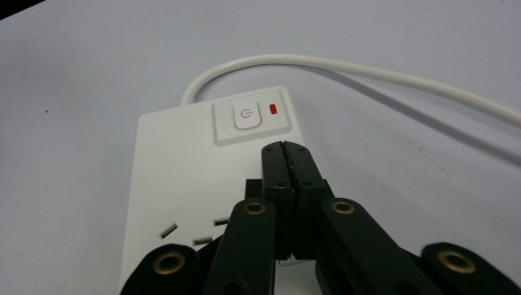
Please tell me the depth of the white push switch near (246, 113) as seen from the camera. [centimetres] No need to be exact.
~13 centimetres
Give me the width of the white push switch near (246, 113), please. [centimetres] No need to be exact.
~1 centimetre
